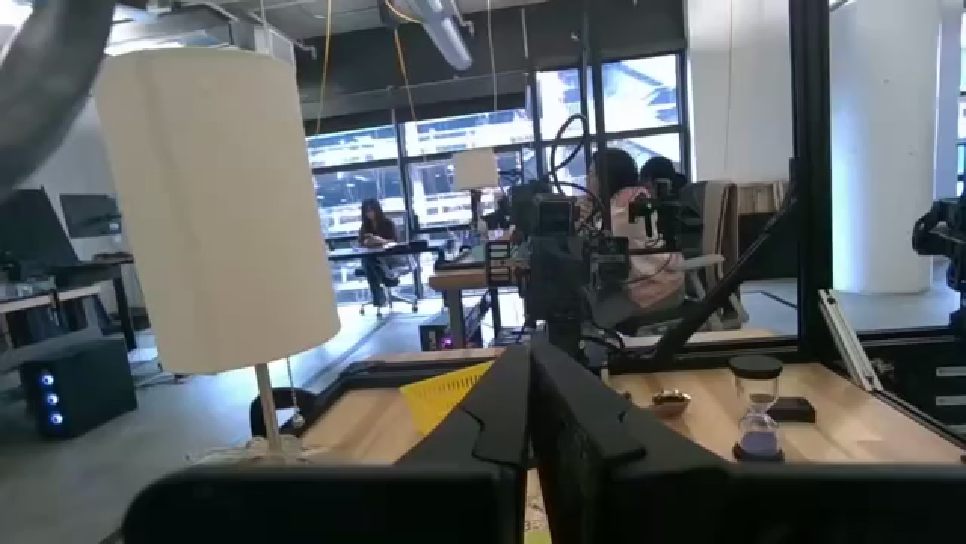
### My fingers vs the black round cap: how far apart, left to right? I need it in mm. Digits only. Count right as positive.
239

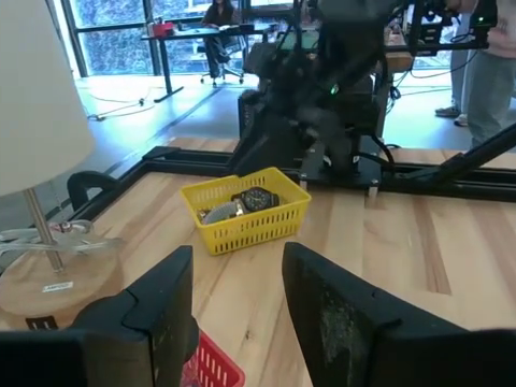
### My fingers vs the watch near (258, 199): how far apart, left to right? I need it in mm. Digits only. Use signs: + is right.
58

